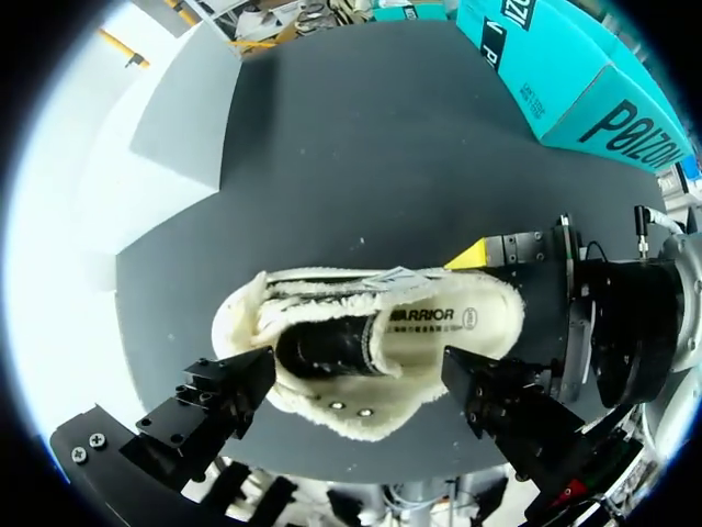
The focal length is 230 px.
Query: Can you see whether point (441, 195) or point (233, 311) is farther from the camera?
Result: Point (441, 195).
Query: depth check: point (512, 150) beyond point (486, 255)?
Result: Yep.
Query: Is it the case that point (259, 314) lies farther from the camera than point (187, 363)?
Result: Nope.
Query: Estimate the distance from the camera to point (190, 279).
Result: 243 millimetres.
Query: From point (259, 314), how far is point (441, 195)?
Result: 180 millimetres.
Query: What's the length of the vector from point (190, 279) to point (233, 311)?
Result: 168 millimetres.
